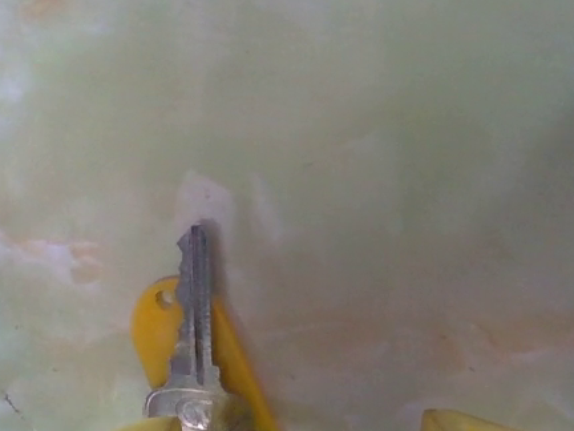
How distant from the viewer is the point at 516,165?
0.295 feet

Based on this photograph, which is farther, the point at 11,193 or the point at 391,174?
the point at 11,193

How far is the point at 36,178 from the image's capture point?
11.4cm

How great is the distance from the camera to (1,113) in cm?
11.5

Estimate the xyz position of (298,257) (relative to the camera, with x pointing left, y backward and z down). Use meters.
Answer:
(-0.002, -0.101, 0.008)

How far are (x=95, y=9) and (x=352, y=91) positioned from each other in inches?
2.19

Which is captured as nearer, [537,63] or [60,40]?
[537,63]

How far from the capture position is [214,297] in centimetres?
10.6

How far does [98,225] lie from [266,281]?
39mm

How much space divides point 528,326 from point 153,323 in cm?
7.4

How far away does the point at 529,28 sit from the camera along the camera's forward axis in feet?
0.286

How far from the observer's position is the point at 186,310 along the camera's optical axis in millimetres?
107

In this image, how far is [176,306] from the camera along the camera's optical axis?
10.8 cm

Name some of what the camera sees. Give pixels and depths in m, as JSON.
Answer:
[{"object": "yellow-tagged key", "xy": [193, 314], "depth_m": 0.106}]

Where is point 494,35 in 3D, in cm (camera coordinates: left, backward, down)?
(-3.6, -8.9, -3.1)

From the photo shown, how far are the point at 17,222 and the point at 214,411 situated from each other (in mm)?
61

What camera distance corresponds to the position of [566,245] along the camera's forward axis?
0.089m

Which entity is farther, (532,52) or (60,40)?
(60,40)
